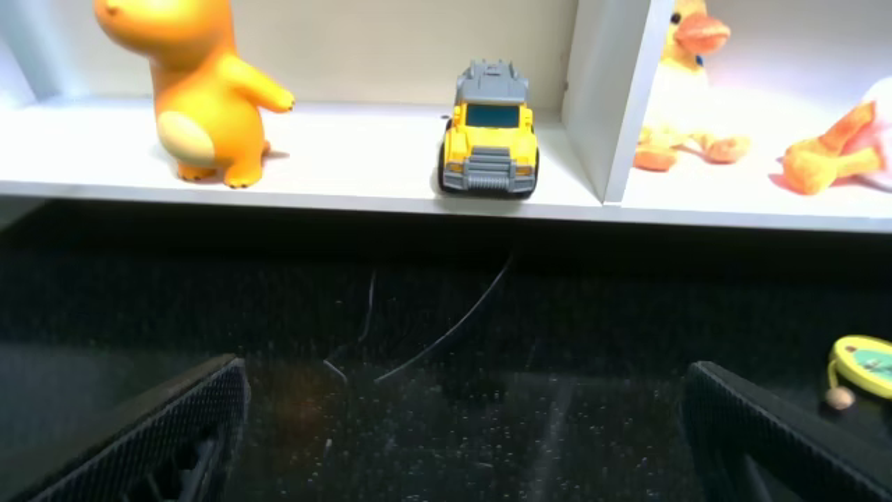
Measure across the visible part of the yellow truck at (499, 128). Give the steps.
True span ≈ 5.5 cm
Endpoints: (446, 125), (534, 131)
Span in the image = √((534 − 446)² + (131 − 125)²) = 88 px
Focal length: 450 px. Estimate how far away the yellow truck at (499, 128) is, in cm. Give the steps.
Depth = focal length × true span / span in the image = 450 × 5.5 / 88 = 28.1 cm
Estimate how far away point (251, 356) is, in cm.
30.5
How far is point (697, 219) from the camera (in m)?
0.290
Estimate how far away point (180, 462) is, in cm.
7.9
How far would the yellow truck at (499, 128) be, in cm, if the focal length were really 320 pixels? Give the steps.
Depth = focal length × true span / span in the image = 320 × 5.5 / 88 = 20.0 cm
